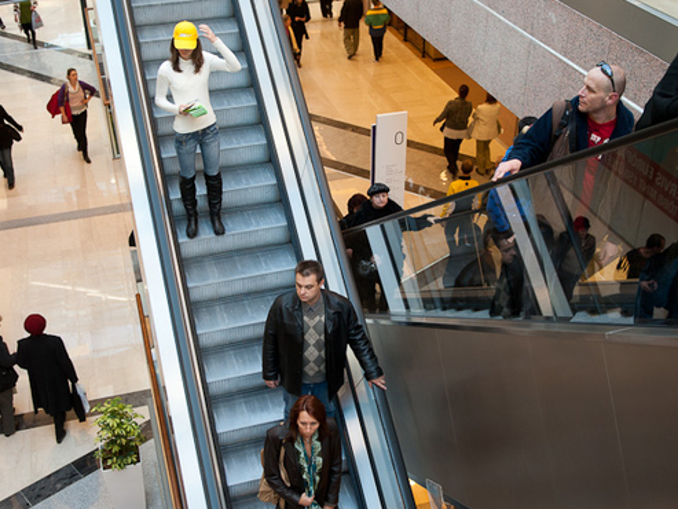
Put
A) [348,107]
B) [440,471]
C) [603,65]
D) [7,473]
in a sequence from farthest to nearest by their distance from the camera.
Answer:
1. [348,107]
2. [7,473]
3. [440,471]
4. [603,65]

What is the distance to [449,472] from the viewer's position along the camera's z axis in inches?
242

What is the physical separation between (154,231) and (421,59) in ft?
42.5

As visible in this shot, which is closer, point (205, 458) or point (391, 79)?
point (205, 458)

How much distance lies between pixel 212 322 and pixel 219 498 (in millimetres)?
1566

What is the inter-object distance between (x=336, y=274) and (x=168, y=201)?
1.47 m

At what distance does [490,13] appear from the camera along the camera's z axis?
33.0ft

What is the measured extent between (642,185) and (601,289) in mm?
688

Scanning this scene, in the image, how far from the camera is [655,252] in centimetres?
343

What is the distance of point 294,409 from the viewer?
474 centimetres

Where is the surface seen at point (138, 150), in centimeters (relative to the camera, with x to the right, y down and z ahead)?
(-159, -82, 661)

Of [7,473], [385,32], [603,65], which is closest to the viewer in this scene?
[603,65]

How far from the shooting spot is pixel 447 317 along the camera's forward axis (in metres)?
5.62

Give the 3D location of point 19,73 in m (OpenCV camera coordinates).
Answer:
(-6.69, -3.79, 17.45)

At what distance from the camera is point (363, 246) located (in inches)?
256

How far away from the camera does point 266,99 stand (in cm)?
739

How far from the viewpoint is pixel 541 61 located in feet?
28.8

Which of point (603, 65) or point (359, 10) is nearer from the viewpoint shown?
point (603, 65)

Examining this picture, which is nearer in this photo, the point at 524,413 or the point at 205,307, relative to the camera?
the point at 524,413

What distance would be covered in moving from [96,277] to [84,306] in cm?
68

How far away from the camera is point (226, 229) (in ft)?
22.6

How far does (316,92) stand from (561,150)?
12507 millimetres

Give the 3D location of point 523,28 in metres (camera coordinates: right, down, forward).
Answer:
(2.03, -2.49, 9.20)
